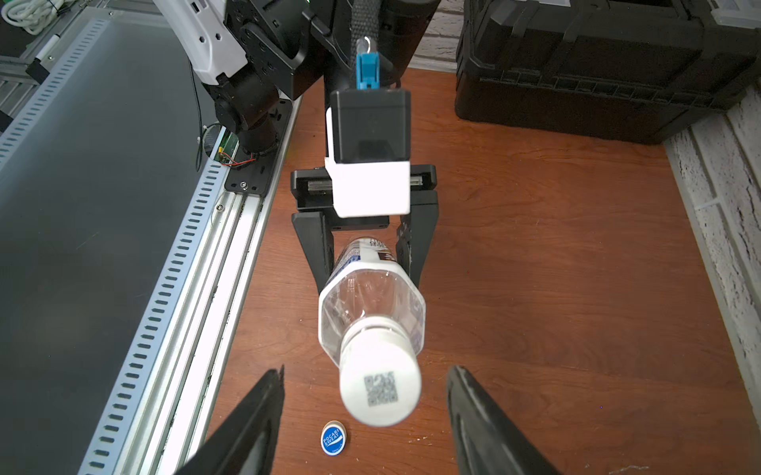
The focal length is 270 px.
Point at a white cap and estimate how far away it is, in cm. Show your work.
Location: (379, 368)
Endpoints: (339, 372), (419, 370)
Span in the image = √((419 - 339)² + (372 - 370)²) = 80 px
Real span ≈ 2.7 cm
Distance = focal length · real span / span in the image = 270 · 2.7 / 80 = 9.1 cm
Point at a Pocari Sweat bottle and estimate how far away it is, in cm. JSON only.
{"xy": [371, 327], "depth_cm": 9.9}
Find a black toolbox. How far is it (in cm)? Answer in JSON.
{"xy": [598, 68], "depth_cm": 39.4}
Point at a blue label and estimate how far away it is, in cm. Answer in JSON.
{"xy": [334, 439], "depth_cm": 32.7}
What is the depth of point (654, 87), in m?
0.40
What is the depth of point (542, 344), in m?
0.38
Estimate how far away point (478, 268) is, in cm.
41.2
